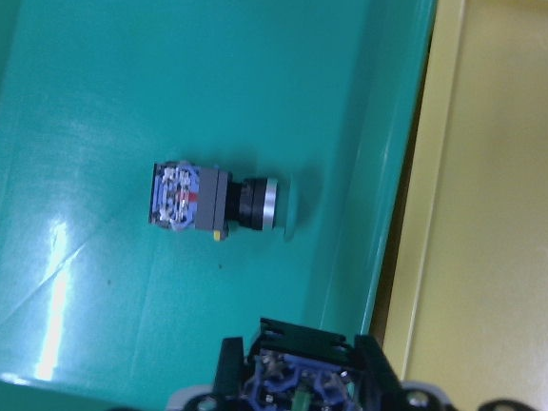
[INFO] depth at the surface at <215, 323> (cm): 26.2
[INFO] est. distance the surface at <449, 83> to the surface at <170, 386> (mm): 233
